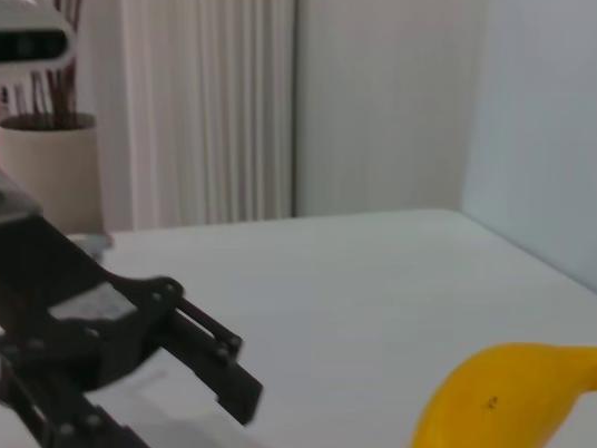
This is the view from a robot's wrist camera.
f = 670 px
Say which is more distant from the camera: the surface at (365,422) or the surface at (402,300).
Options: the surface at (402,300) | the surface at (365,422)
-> the surface at (402,300)
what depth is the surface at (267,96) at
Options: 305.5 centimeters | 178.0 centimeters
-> 178.0 centimeters
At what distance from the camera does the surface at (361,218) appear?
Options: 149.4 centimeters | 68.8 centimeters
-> 68.8 centimeters
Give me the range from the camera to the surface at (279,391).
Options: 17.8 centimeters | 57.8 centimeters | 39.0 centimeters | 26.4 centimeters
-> 39.0 centimeters
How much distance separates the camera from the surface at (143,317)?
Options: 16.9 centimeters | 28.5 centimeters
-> 28.5 centimeters
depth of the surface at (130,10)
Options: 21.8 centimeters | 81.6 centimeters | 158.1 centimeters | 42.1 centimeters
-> 158.1 centimeters
